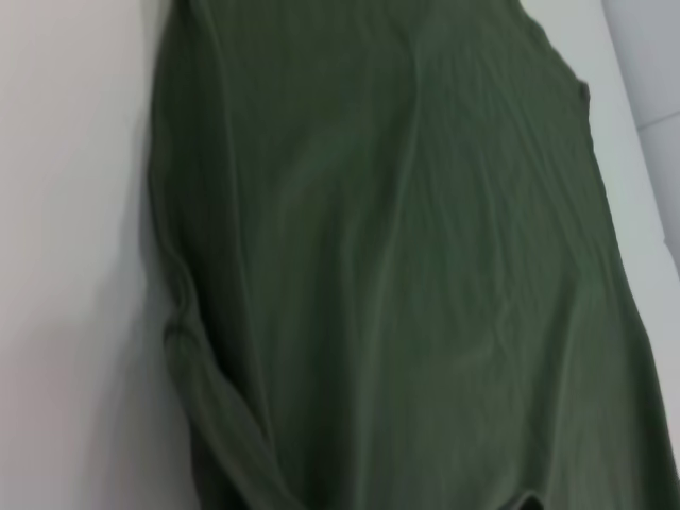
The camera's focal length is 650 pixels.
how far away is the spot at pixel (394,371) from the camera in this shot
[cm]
About 26.7 centimetres

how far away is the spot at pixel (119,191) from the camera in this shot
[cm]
About 19.1 centimetres

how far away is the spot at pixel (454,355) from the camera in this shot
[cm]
About 31.1 centimetres

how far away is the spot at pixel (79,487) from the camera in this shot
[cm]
About 15.5 centimetres

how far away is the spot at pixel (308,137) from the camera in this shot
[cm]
About 27.1 centimetres

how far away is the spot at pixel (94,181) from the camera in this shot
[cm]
About 18.6 centimetres

